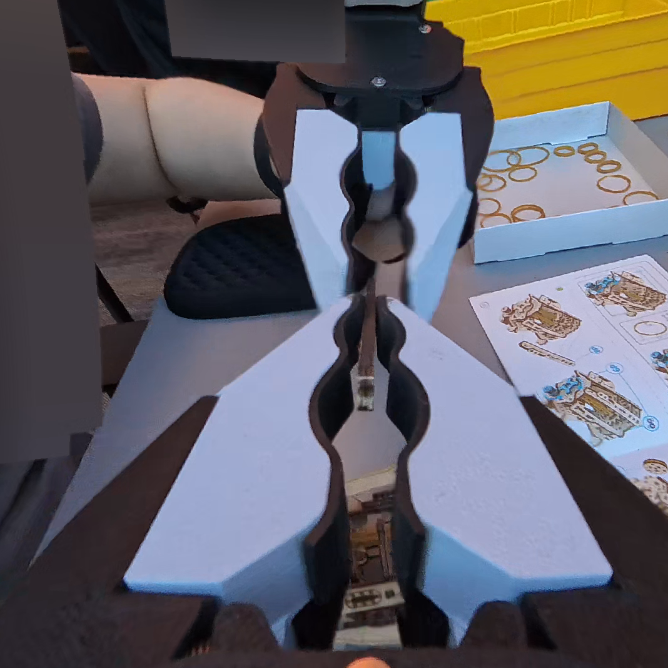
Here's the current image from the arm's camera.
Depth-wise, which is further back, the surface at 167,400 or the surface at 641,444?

surface at 167,400

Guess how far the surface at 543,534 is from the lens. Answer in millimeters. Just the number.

67

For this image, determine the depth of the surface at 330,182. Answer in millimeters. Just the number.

187

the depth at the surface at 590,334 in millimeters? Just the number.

320

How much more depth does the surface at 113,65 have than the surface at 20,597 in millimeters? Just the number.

1070

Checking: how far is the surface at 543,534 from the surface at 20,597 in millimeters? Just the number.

68

